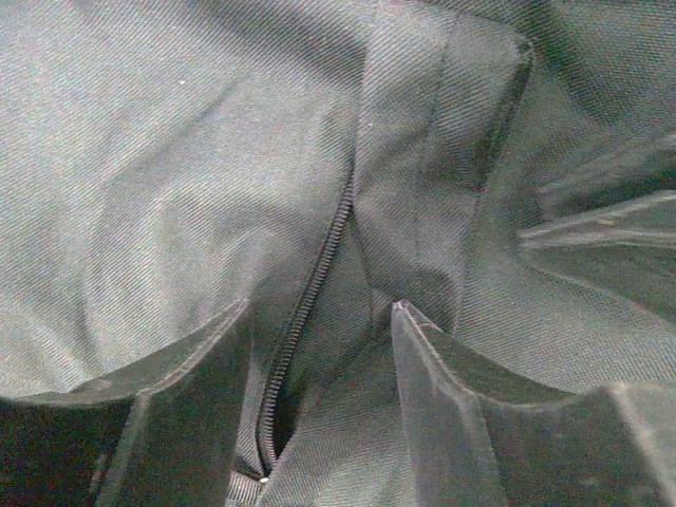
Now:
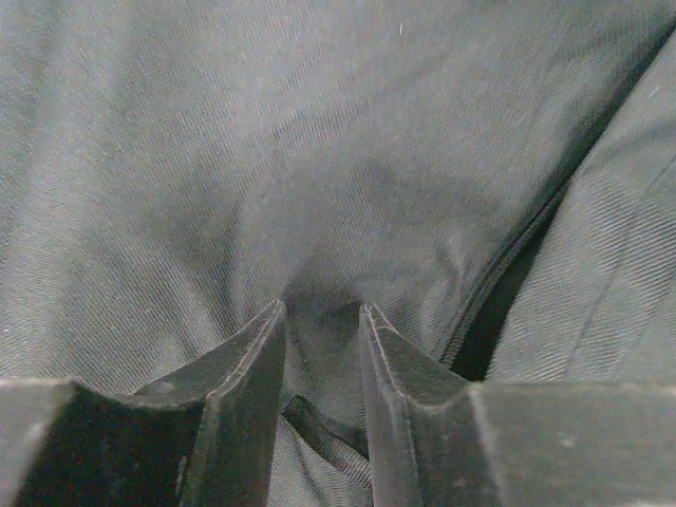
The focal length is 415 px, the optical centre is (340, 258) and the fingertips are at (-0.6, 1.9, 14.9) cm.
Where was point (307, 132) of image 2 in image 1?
[127, 179]
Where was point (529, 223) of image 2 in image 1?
[331, 224]
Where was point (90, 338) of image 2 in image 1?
out of view
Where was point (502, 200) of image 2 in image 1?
[299, 208]
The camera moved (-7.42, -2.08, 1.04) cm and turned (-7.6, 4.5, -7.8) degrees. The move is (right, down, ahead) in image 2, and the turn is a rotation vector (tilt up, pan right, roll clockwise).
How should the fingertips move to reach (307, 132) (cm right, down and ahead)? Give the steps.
Same point in image 1: (127, 179)
Lens distortion: small
Corrected for the turn = (127, 179) rotated by (7.6, -4.5, 7.8) degrees = (92, 82)
Parallax in x = 92 − 307 = -215 px
Pixels from centre = 92 − 340 = -248 px
Depth = (focal length × move right − pixels from centre × move ahead) / parallax = (415 × (-7.42) − (-248) × 1.04) / (-215) = (-3079.3 − (-257.92)) / (-215) = -2821.38 / (-215) = 13.1 cm
Right of the camera = (x − centre x) × depth / focal length = (307 − 340) × 13.1 / 415 = -1.0 cm
Down from the camera = (y − centre y) × depth / focal length = (132 − 258) × 13.1 / 415 = -4.0 cm
Offset = (right, down, depth) − fingertips = (-1.0, -4.0, 13.1) − (-0.6, 1.9, 14.9) = (-0.4, -5.9, -1.8) cm
Between the fingers? no
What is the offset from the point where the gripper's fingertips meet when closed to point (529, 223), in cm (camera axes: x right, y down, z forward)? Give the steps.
Same point in image 1: (331, 224)
Lens distortion: small
Corrected for the turn = (331, 224) rotated by (7.6, -4.5, 7.8) degrees = (306, 164)
Parallax in x = 306 − 529 = -223 px
Pixels from centre = 306 − 340 = -34 px
Depth = (focal length × move right − pixels from centre × move ahead) / parallax = (415 × (-7.42) − (-34) × 1.04) / (-223) = (-3079.3 − (-35.36)) / (-223) = -3043.94 / (-223) = 13.6 cm
Right of the camera = (x − centre x) × depth / focal length = (529 − 340) × 13.6 / 415 = 6.2 cm
Down from the camera = (y − centre y) × depth / focal length = (223 − 258) × 13.6 / 415 = -1.1 cm
Offset = (right, down, depth) − fingertips = (6.2, -1.1, 13.6) − (-0.6, 1.9, 14.9) = (6.8, -3.0, -1.3) cm
Between the fingers? no
